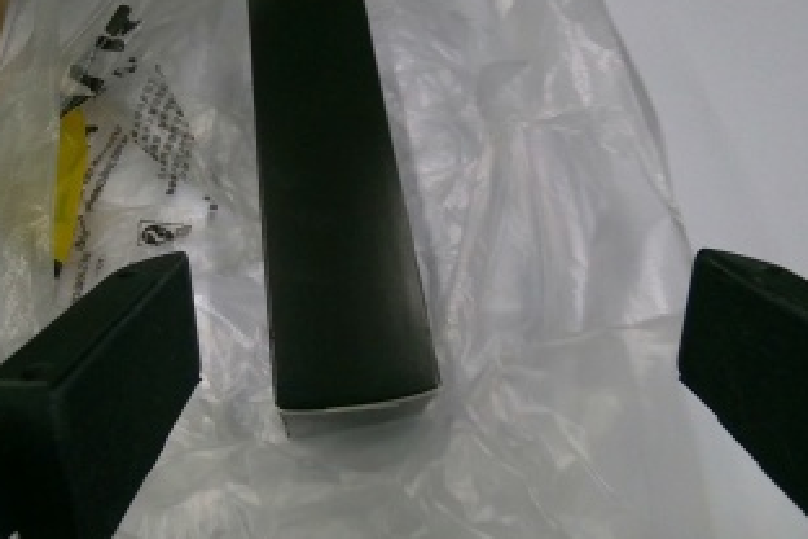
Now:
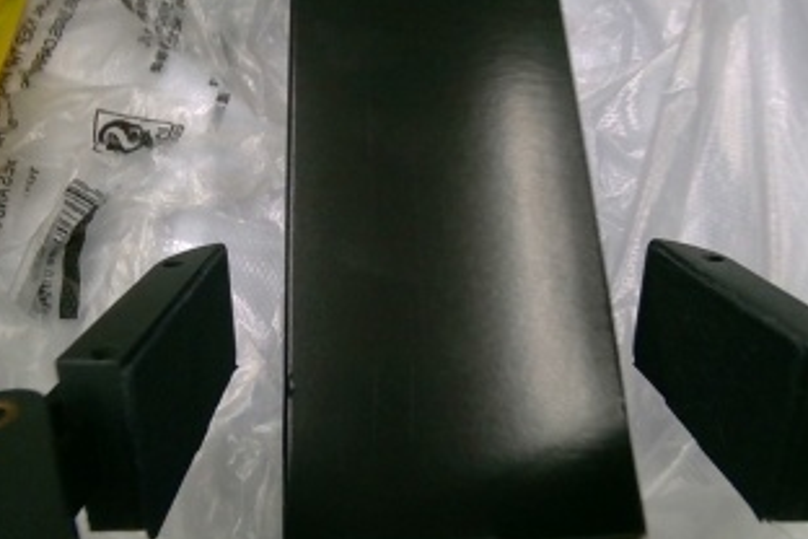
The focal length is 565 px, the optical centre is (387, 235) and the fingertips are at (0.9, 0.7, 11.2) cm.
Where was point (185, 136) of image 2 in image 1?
[192, 231]
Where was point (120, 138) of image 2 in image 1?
[153, 236]
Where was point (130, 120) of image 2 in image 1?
[159, 225]
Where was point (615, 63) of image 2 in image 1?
[451, 165]
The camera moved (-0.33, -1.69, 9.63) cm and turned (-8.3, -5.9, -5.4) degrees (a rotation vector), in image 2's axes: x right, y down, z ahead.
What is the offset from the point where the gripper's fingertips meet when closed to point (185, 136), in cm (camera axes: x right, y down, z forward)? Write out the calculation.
In image 1: (192, 231)
Lens distortion: small
With the camera's turn undone = (192, 231) rotated by (8.3, 5.9, 5.4) degrees = (258, 134)
Parallax in x = 258 - 185 = 73 px
Pixels from centre = 258 - 387 = -129 px
Depth = (focal length × move right - pixels from centre × move ahead) / parallax = (565 × (-0.33) - (-129) × 9.63) / 73 = (-186.45 - (-1242.27)) / 73 = 1055.82 / 73 = 14.5 cm
Right of the camera = (x - centre x) × depth / focal length = (185 - 387) × 14.5 / 565 = -5.2 cm
Down from the camera = (y - centre y) × depth / focal length = (136 - 235) × 14.5 / 565 = -2.5 cm
From the fingertips = (right, down, depth) - fingertips = (-5.2, -2.5, 14.5) - (0.9, 0.7, 11.2) = (-6.1, -3.2, 3.3) cm
Would the fingertips close on that exact spot? no
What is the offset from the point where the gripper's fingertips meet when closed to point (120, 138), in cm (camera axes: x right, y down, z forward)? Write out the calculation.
In image 1: (153, 236)
Lens distortion: small
With the camera's turn undone = (153, 236) rotated by (8.3, 5.9, 5.4) degrees = (221, 136)
Parallax in x = 221 - 120 = 101 px
Pixels from centre = 221 - 387 = -166 px
Depth = (focal length × move right - pixels from centre × move ahead) / parallax = (565 × (-0.33) - (-166) × 9.63) / 101 = (-186.45 - (-1598.58)) / 101 = 1412.13 / 101 = 14.0 cm
Right of the camera = (x - centre x) × depth / focal length = (120 - 387) × 14.0 / 565 = -6.6 cm
Down from the camera = (y - centre y) × depth / focal length = (138 - 235) × 14.0 / 565 = -2.4 cm
From the fingertips = (right, down, depth) - fingertips = (-6.6, -2.4, 14.0) - (0.9, 0.7, 11.2) = (-7.5, -3.1, 2.8) cm
Would the fingertips close on that exact spot? no
